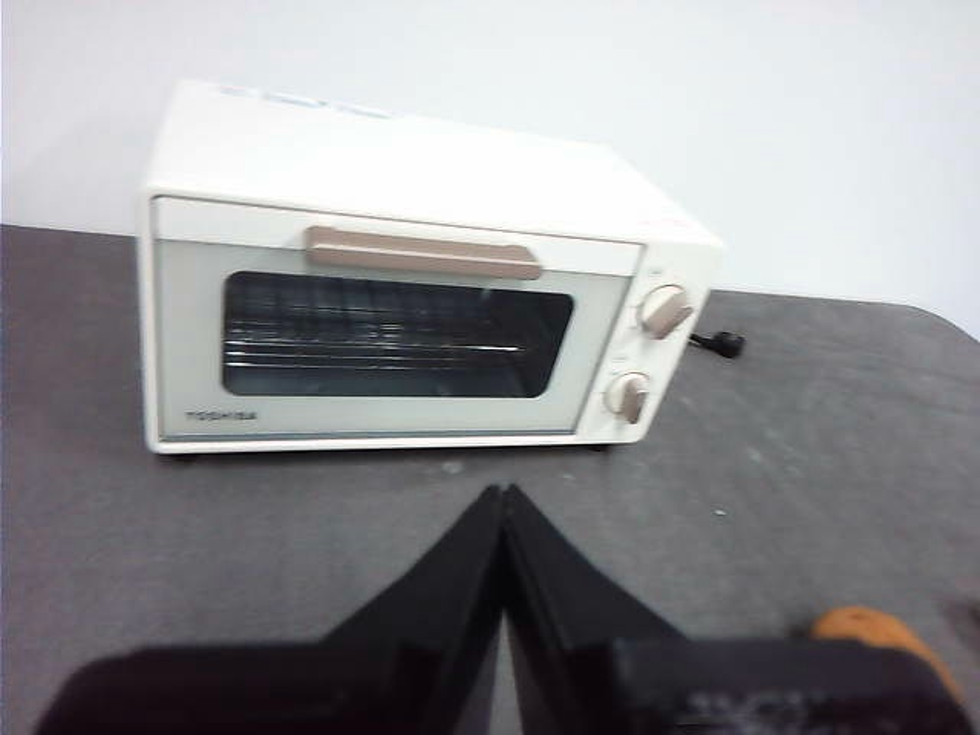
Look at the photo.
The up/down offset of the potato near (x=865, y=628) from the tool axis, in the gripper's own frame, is 8.8 inches down.
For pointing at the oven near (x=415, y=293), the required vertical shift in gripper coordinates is down.
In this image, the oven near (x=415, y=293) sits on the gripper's left.
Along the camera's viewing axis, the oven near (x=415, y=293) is 17.1 inches out.
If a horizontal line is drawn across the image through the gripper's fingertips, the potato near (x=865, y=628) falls below it.
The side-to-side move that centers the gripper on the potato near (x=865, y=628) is 8.6 inches to the right.
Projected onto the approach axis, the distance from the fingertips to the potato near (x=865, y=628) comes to 9.2 inches.
